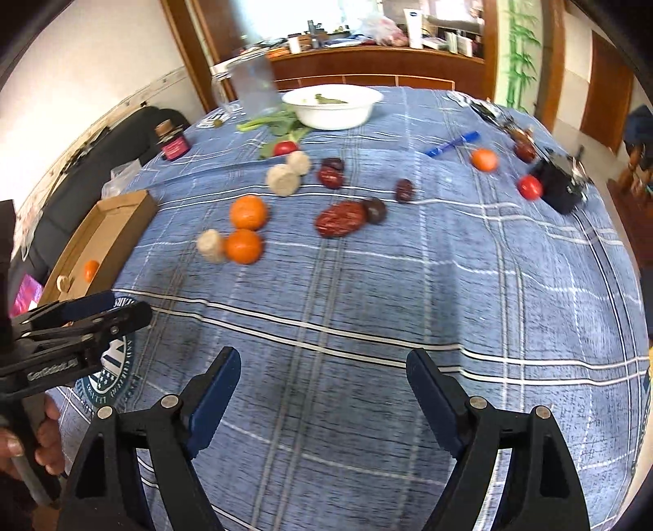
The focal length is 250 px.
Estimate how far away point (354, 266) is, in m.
0.20
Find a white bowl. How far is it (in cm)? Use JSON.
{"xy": [329, 117], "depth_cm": 29.8}
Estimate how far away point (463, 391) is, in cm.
7.2
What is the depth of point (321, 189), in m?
0.26
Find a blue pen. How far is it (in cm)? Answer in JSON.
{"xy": [474, 135], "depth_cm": 27.6}
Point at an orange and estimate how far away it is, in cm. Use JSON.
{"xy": [248, 213], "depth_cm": 22.0}
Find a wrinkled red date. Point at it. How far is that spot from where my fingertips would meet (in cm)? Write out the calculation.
Where the fingertips would meet: at (324, 350), depth ≈ 12.9 cm
Wrinkled red date: at (343, 218), depth ≈ 20.1 cm
Forward = object depth − fingertip depth = 20.1 − 12.9 = 7.2 cm
Right of the fingertips ≈ 1.6 cm
Down from the fingertips ≈ -8.9 cm
Straight-line distance = √(forward² + right² + down²) = √(7.2² + 1.6² + (-8.9)²) = 11.6 cm
